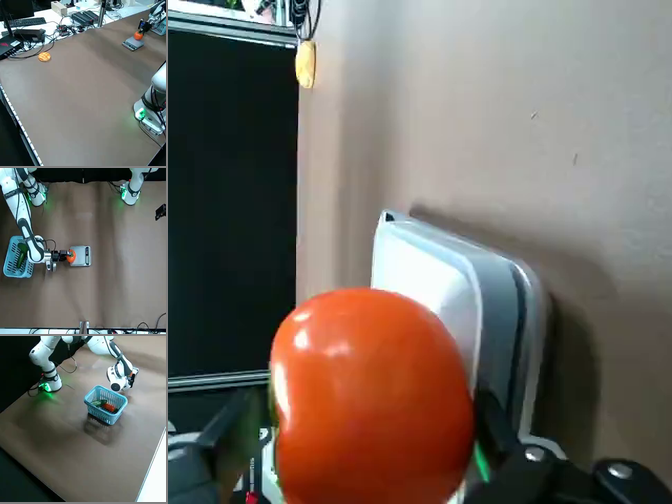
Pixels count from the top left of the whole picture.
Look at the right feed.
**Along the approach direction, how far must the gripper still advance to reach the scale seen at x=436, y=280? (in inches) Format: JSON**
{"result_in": 0.9}

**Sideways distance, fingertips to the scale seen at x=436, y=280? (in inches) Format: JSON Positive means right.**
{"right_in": 1.1}

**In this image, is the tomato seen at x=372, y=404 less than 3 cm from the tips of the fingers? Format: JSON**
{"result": false}

